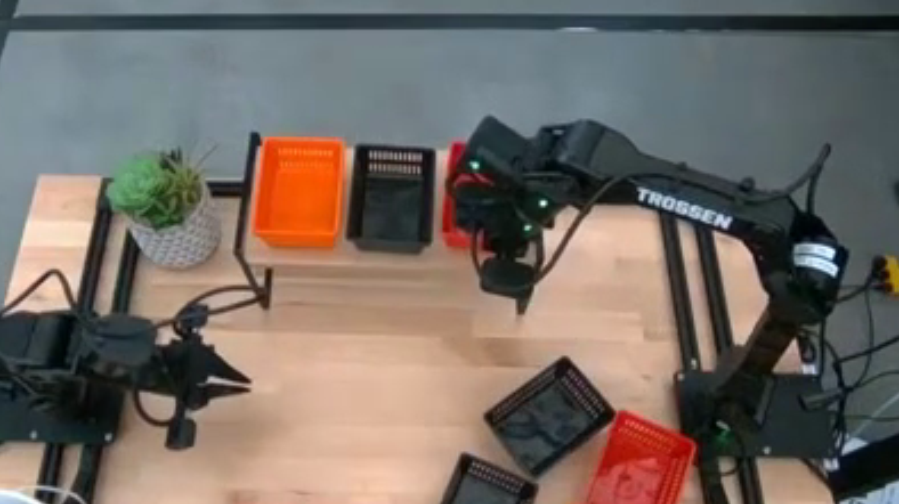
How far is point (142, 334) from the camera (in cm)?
79.5
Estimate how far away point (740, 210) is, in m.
0.673
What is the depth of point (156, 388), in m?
0.878
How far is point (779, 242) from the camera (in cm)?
66.7
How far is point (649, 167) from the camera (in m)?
0.708
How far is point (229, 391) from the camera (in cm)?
92.8
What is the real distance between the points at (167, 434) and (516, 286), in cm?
45.6
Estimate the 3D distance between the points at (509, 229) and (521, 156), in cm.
11.1
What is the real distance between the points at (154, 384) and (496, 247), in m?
0.443
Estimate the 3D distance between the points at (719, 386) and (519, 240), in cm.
31.9
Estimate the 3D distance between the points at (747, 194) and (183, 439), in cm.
65.7
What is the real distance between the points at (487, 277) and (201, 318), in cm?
35.9
